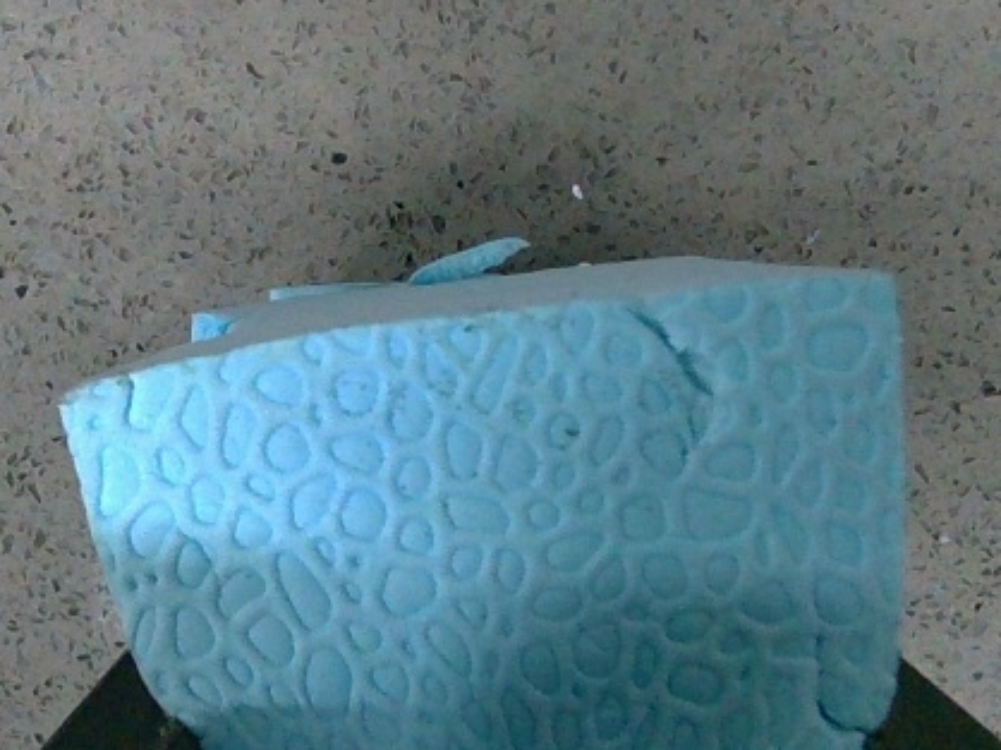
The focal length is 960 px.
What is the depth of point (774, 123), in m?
0.194
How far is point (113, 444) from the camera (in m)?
0.070
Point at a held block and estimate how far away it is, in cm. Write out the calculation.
Location: (518, 564)
Edges: (111, 594), (901, 594)
Apparent span = 901 - 111 = 790 px
Actual span ≈ 5.8 cm
Depth = focal length * actual span / apparent span = 960 * 5.8 / 790 = 7.0 cm
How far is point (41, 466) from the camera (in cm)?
19.7
